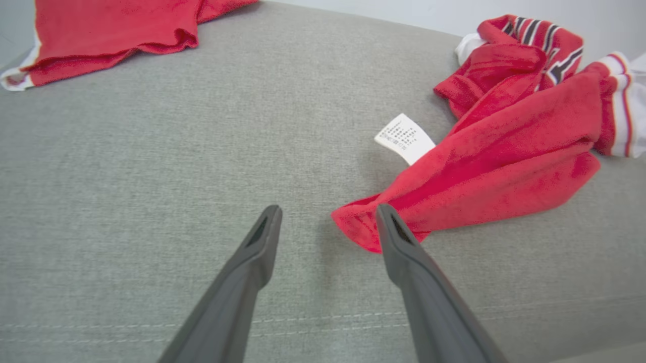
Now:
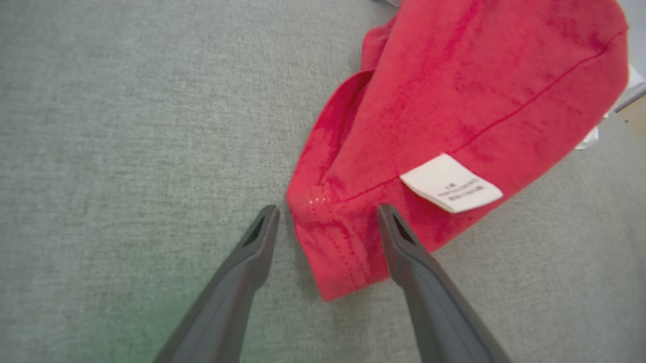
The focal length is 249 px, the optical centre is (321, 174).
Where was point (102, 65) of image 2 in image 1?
[336, 72]
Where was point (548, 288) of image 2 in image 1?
[589, 187]
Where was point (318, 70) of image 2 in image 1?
[429, 74]
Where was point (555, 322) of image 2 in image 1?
[597, 204]
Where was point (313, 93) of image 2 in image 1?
[430, 84]
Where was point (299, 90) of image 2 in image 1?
[423, 83]
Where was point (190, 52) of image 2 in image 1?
[367, 67]
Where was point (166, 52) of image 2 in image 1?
[357, 67]
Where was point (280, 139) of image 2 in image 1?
[422, 103]
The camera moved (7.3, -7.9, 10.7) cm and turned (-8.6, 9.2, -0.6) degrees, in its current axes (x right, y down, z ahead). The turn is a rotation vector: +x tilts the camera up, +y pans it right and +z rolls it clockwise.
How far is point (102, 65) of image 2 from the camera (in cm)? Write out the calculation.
Match in image 1: (336, 72)
Lens distortion: too large to triangulate
Estimated depth ~ 10.1 cm
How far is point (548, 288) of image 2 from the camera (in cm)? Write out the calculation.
Match in image 1: (589, 187)
Lens distortion: too large to triangulate
Estimated depth ~ 12.6 cm
